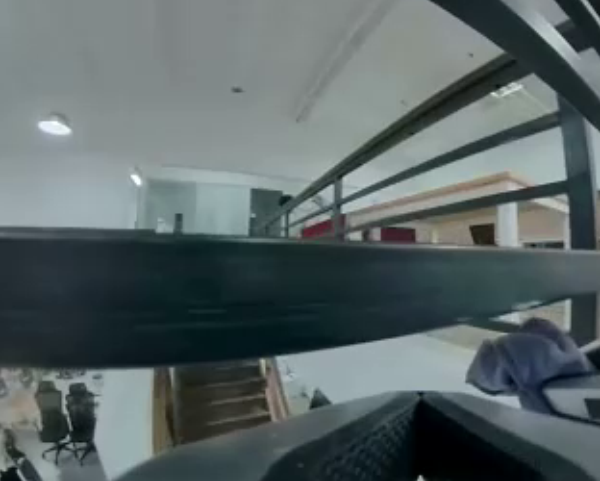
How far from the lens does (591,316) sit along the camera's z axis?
0.376 metres

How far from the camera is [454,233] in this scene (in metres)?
5.497

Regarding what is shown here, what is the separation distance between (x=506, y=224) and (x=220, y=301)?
105.8cm

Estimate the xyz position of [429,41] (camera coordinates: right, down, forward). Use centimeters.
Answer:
(156.2, -282.7, 331.5)

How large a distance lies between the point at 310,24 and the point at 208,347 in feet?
15.175

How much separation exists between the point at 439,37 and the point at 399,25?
0.584m

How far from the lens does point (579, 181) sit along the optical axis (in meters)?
0.423

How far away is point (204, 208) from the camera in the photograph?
7.759 m

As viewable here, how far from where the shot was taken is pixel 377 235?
218.5 cm

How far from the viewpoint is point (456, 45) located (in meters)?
3.202

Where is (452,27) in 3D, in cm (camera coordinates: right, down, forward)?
(172.0, -283.8, 292.9)

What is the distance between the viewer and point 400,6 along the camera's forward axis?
2.878 meters

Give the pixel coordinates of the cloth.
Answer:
(527,362)

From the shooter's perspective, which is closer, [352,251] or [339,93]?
[352,251]

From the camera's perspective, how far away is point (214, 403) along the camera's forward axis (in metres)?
3.762

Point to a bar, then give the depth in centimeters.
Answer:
(181, 291), 19.0 centimeters

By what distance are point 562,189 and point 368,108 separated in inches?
221.95

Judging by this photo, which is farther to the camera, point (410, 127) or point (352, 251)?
point (410, 127)

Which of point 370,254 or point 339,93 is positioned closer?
point 370,254
